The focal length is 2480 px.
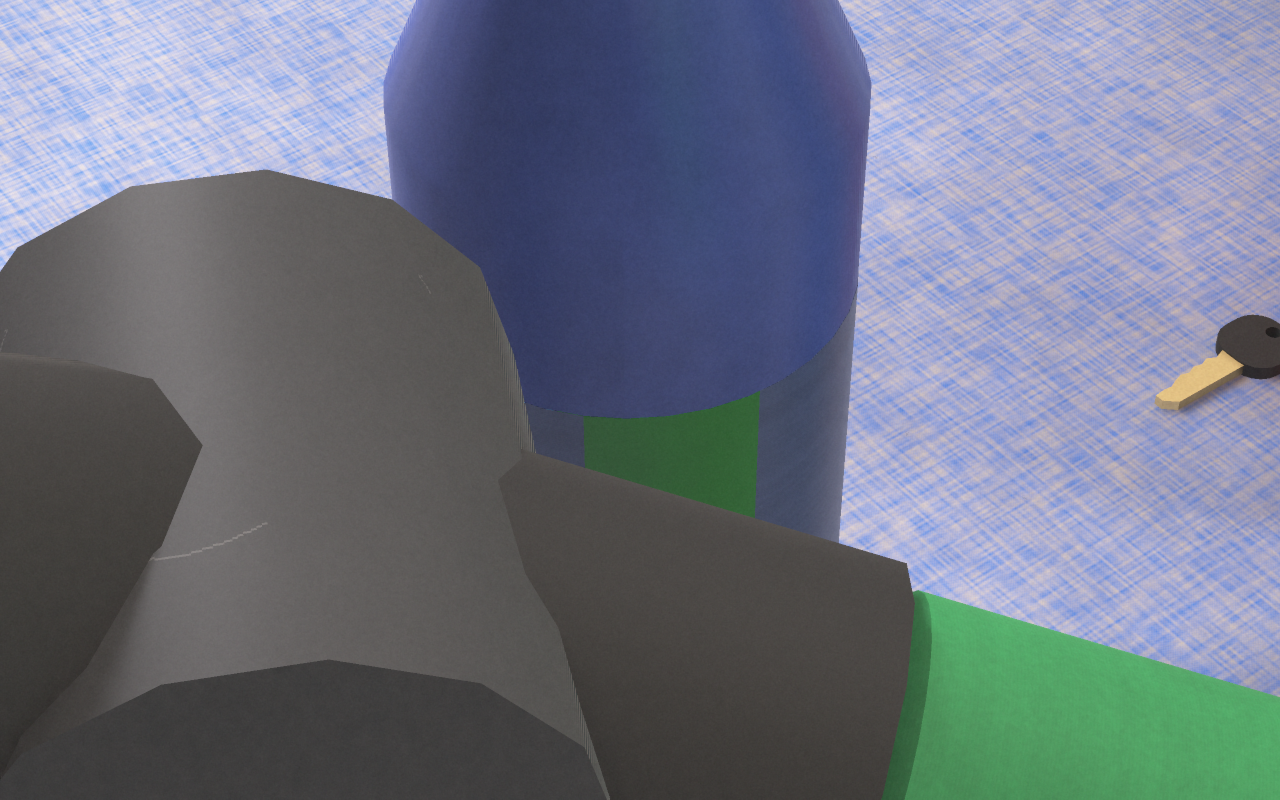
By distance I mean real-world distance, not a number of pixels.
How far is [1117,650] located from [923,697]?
0.105ft

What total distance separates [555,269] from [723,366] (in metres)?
0.033

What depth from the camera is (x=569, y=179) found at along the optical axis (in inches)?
14.05

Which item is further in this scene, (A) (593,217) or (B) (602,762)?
(A) (593,217)

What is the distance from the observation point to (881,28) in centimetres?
71.8

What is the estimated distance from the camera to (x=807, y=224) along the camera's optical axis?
372 mm

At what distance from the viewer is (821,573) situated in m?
0.276

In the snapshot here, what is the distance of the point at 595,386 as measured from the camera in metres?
0.380

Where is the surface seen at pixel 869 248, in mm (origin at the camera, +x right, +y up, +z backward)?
(60, 39, -646)

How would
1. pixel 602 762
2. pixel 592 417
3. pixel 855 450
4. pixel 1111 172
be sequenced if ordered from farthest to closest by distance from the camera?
pixel 1111 172 → pixel 855 450 → pixel 592 417 → pixel 602 762

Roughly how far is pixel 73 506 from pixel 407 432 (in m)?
0.039

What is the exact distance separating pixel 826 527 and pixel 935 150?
0.870ft

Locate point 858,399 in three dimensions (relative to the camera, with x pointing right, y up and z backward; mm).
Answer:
(53, 0, -604)

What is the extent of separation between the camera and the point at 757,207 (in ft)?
1.188

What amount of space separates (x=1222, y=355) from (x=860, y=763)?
0.370 meters

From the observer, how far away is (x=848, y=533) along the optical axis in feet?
1.876

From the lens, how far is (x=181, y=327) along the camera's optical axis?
270mm

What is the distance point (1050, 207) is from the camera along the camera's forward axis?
65.8cm

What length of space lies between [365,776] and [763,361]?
150mm

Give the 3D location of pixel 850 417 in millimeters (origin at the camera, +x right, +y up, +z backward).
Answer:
(51, -4, -600)

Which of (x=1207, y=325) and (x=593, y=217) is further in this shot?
(x=1207, y=325)

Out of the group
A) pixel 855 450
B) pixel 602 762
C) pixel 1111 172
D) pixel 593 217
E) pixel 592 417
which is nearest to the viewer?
pixel 602 762
